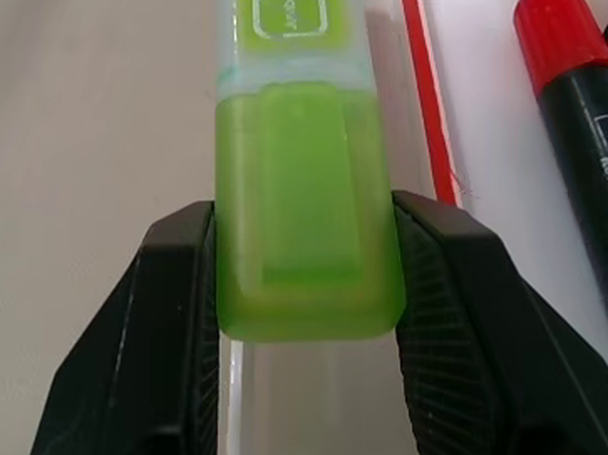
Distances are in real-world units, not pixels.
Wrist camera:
the spot at pixel x=181, y=298 to the spot at pixel x=481, y=56 straight line: 13 centimeters
the spot at pixel x=476, y=332 vs the spot at pixel x=0, y=355 nearer camera: the spot at pixel x=476, y=332
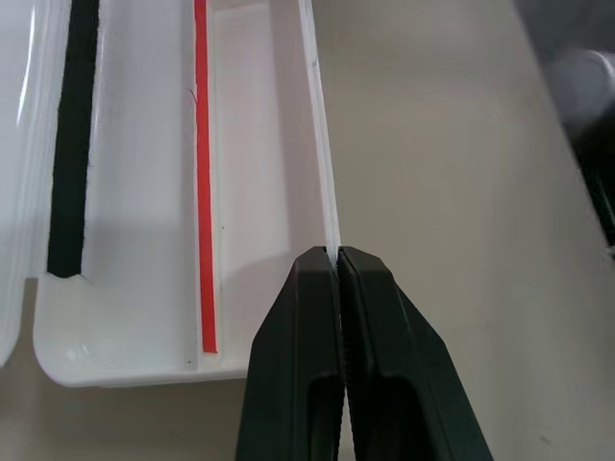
the spot at pixel x=283, y=241 to the spot at pixel x=48, y=207 straight line: 8 centimeters
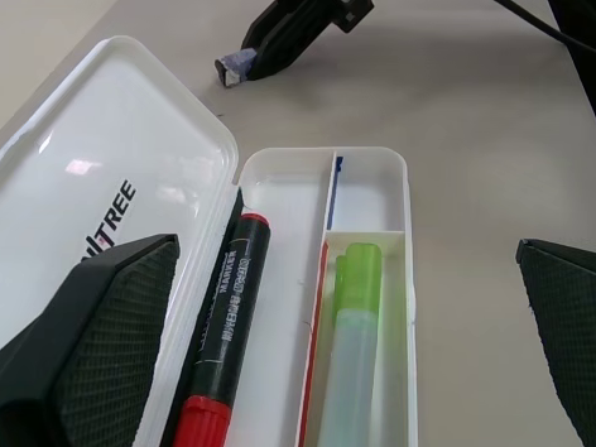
the spot at pixel x=325, y=385 to the spot at pixel x=244, y=239 straight line: 7 centimeters
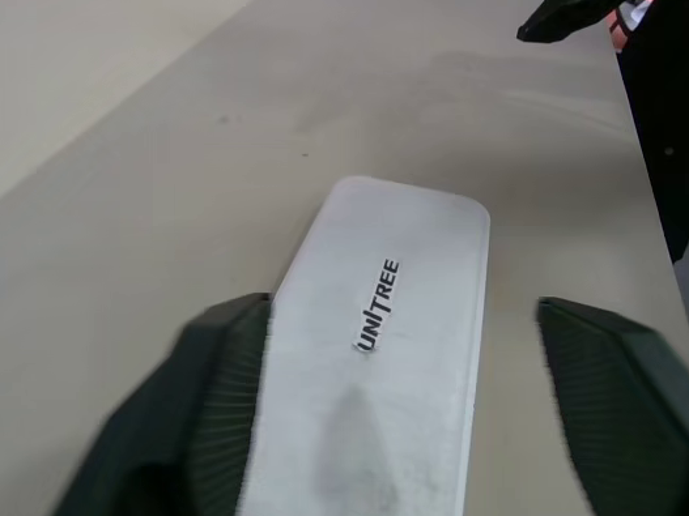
the spot at pixel x=345, y=379 to the spot at pixel x=309, y=103 straight line: 25 centimeters
